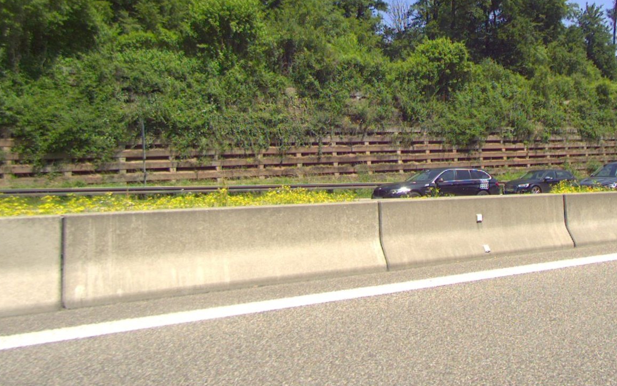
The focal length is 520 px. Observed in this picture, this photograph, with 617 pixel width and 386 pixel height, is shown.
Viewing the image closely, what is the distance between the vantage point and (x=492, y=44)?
68046mm

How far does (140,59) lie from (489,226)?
82.6ft

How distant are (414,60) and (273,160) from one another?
12.6 m

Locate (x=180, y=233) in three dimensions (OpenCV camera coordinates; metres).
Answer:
(-1.30, 0.40, 5.63)

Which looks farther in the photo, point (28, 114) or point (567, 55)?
point (567, 55)

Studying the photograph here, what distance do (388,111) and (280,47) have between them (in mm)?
8323

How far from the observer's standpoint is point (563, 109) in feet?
138

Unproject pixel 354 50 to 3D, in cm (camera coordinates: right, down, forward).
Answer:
(315, -930, 3475)

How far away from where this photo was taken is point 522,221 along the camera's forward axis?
768 centimetres

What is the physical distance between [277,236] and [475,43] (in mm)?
72457

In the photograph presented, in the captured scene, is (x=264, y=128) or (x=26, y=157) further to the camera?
(x=264, y=128)

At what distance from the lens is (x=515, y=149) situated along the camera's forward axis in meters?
38.7

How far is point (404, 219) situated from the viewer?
6.82 m

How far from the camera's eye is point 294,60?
32.4 metres

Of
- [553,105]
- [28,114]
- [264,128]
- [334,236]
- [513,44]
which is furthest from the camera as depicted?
[513,44]

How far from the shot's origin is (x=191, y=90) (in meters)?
29.1

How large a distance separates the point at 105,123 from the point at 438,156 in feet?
68.8

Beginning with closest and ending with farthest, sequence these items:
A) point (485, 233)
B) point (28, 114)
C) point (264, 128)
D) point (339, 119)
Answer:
point (485, 233) → point (28, 114) → point (264, 128) → point (339, 119)

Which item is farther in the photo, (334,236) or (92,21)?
(92,21)

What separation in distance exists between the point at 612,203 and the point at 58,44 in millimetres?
26951

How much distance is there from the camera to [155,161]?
27.9 meters

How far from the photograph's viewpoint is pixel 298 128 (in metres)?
31.3

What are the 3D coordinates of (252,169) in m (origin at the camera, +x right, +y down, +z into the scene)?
(-3.08, -1.29, 29.95)
